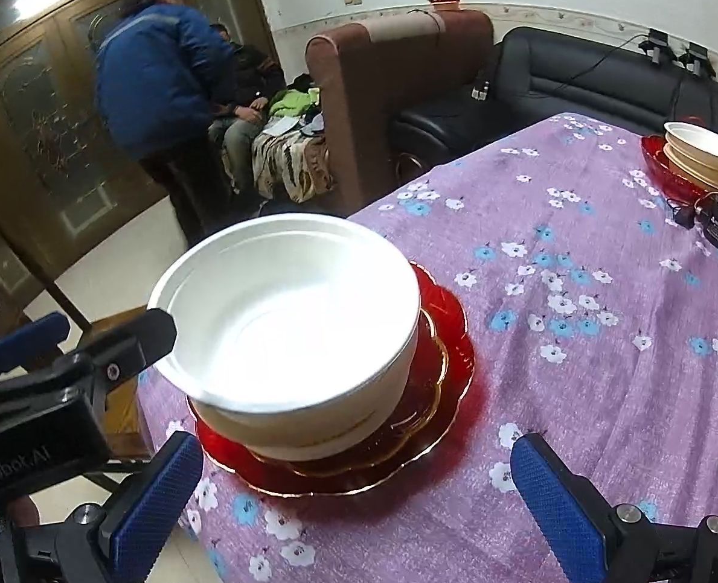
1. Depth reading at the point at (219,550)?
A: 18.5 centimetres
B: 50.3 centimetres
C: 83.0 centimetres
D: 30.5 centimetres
A
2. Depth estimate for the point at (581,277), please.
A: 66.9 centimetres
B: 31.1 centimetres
B
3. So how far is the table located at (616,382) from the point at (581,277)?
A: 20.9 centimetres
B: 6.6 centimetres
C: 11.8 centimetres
C
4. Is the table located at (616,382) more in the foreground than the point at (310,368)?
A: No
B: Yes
A
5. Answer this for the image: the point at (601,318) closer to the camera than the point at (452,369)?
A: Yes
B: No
B
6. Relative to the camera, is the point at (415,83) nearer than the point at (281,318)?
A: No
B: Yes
A
